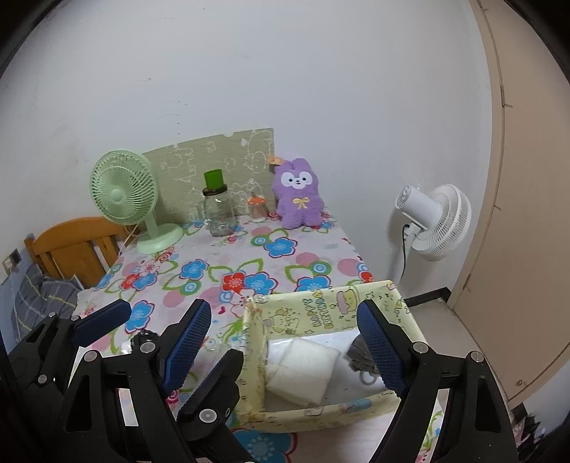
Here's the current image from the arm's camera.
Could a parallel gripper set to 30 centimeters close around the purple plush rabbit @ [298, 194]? yes
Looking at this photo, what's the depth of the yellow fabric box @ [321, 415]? 13.7 centimeters
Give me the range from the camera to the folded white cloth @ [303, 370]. 23.6 centimeters
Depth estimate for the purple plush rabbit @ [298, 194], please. 60.3 centimeters
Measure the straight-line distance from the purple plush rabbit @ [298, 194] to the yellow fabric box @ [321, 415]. 54.3 centimeters
